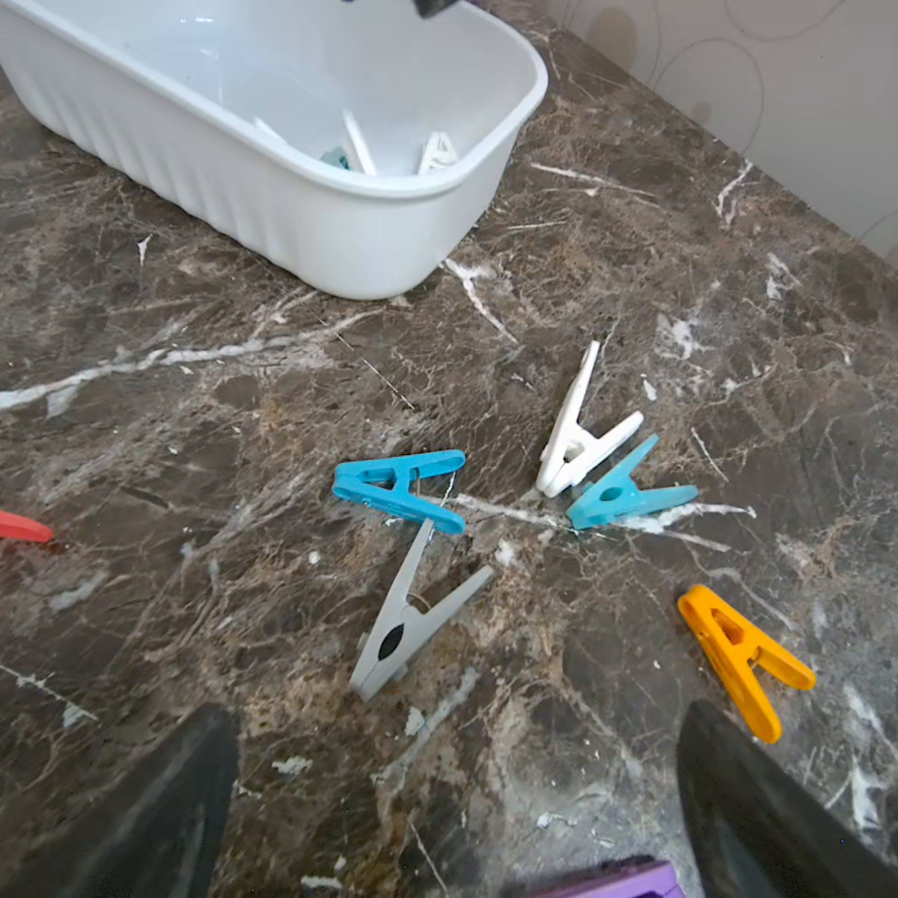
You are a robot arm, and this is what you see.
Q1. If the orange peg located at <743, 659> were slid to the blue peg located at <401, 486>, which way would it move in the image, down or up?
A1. up

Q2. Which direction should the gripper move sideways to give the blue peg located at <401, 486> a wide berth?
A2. right

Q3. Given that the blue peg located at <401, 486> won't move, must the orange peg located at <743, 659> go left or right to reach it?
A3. left

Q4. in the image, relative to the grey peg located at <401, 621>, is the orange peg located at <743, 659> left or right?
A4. right

